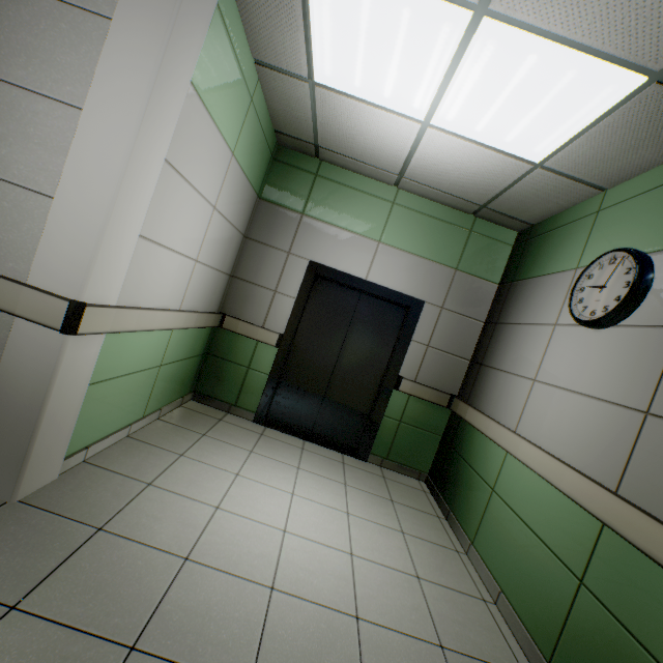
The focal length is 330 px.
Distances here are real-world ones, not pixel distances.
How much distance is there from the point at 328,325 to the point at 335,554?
2.50 m

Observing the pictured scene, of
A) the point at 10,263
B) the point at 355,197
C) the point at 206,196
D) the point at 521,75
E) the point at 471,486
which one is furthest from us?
the point at 355,197

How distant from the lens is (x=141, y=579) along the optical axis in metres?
1.62

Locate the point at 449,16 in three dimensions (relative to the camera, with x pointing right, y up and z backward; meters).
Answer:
(0.64, 1.73, -1.81)

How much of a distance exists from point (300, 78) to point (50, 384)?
9.36 feet

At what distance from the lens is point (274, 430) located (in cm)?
407

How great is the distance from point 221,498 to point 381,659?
1381 mm

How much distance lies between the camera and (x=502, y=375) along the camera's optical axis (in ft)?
10.8

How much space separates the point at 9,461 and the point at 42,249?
1150mm

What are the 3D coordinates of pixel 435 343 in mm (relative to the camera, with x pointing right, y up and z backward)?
(1287, -147, -4098)

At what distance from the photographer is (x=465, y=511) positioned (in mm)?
3109

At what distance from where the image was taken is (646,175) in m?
2.39

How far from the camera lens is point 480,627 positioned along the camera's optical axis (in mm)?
2092

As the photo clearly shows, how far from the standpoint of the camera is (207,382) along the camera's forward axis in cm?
411

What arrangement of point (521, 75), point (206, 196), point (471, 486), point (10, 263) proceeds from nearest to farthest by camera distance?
point (10, 263) < point (521, 75) < point (206, 196) < point (471, 486)

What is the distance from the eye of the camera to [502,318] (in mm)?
3680

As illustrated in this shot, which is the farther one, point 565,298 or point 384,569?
point 565,298

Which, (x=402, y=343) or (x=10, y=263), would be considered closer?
(x=10, y=263)

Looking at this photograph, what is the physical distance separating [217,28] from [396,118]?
1.45m

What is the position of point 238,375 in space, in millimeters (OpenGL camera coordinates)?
(-1148, -545, -4105)

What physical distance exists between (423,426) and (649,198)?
118 inches

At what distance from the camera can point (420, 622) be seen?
77.4 inches
